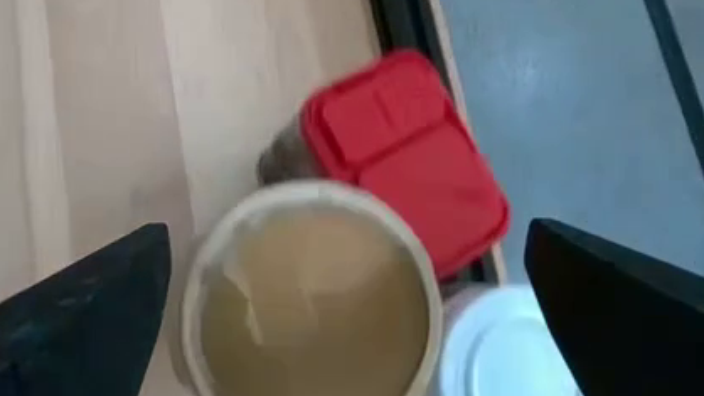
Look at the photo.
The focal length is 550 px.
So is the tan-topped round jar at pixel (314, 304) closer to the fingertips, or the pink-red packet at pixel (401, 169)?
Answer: The tan-topped round jar is nearer.
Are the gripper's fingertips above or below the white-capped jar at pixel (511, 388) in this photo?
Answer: The gripper's fingertips appear above the white-capped jar at pixel (511, 388) in the photo.
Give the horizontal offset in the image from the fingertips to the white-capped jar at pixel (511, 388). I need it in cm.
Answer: Approximately 4.1 cm to the right.
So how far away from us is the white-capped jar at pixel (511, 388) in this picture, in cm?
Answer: 12.8 cm, roughly.
